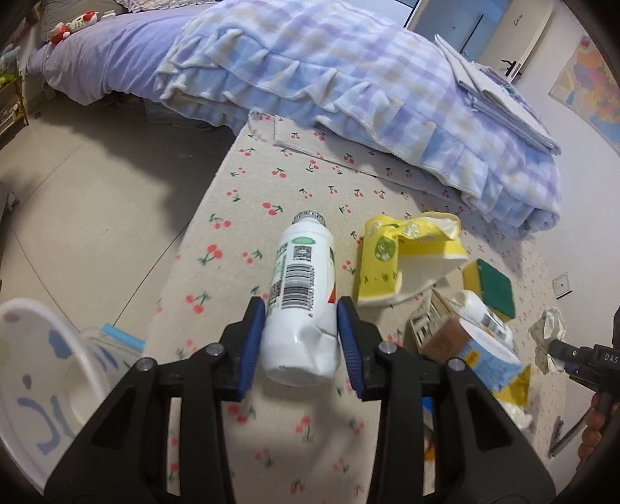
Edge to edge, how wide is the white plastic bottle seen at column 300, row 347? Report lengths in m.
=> 0.033
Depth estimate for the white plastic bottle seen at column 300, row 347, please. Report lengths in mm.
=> 93
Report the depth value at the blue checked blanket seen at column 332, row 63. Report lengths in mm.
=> 224
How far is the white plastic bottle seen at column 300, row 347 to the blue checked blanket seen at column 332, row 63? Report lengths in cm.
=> 29.3
